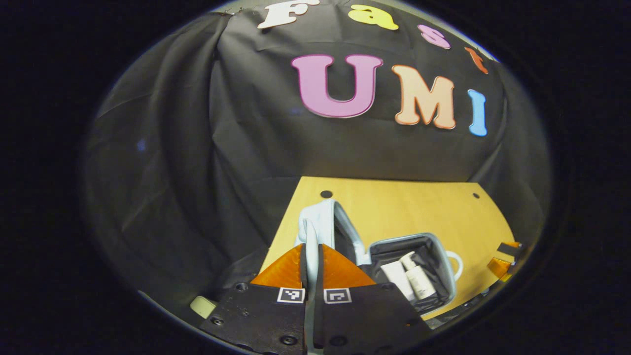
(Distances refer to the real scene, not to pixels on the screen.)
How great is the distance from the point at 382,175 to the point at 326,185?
273mm

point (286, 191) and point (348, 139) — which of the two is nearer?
point (348, 139)

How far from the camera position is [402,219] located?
495mm

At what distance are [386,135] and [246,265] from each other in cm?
108.2

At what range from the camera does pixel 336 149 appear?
0.653 m

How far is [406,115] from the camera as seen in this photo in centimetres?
49.6

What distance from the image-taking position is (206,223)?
585 mm

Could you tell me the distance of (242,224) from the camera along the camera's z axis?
0.786 metres

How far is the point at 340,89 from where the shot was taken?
0.479m

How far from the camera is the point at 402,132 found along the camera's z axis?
1.793ft

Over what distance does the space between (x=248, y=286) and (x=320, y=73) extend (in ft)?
2.086

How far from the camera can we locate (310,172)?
758 millimetres

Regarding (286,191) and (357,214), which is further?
(286,191)

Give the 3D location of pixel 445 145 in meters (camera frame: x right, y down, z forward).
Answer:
(0.607, -0.189, 0.530)

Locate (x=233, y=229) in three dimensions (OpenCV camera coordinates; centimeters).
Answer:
(-43.8, 29.8, 73.7)

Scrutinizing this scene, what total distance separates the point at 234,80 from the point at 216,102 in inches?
5.46

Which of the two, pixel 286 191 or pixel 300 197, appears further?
pixel 286 191

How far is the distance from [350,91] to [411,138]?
1.080 feet

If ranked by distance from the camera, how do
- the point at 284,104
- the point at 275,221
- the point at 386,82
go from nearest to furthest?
the point at 386,82 < the point at 284,104 < the point at 275,221

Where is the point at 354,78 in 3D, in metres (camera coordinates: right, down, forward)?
(0.139, -0.415, 0.437)

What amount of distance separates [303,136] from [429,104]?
56.2cm

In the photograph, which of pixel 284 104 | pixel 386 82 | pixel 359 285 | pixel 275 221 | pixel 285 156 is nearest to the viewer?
pixel 359 285

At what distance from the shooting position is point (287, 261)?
10.4cm
